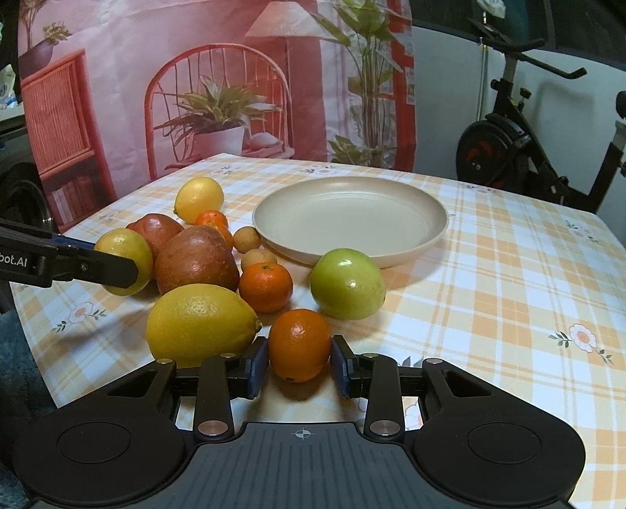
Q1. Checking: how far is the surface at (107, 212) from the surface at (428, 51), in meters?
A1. About 1.533 meters, straight-line.

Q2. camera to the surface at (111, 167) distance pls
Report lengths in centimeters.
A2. 61.6 centimeters from the camera.

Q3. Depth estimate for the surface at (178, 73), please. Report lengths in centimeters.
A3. Close to 56.9 centimeters.

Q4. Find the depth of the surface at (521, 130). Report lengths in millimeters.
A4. About 834 millimeters.

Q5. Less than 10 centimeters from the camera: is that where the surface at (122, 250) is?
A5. Nope.

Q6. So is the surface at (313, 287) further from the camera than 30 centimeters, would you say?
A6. Nope.

